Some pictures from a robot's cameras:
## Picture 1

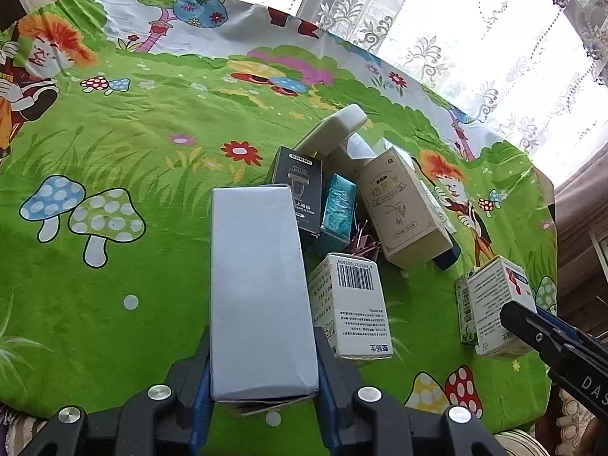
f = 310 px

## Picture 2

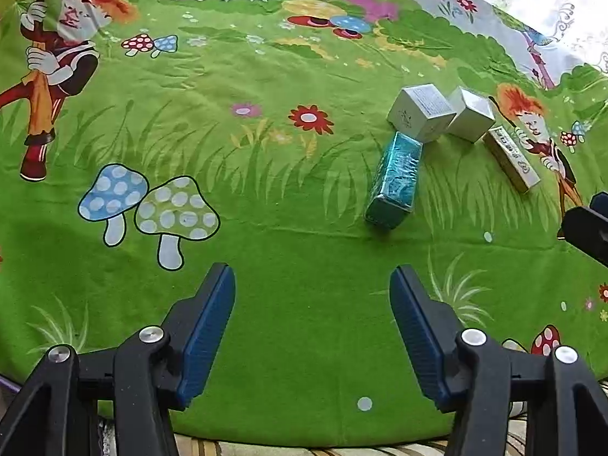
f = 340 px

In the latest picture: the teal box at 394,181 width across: 3.1 cm
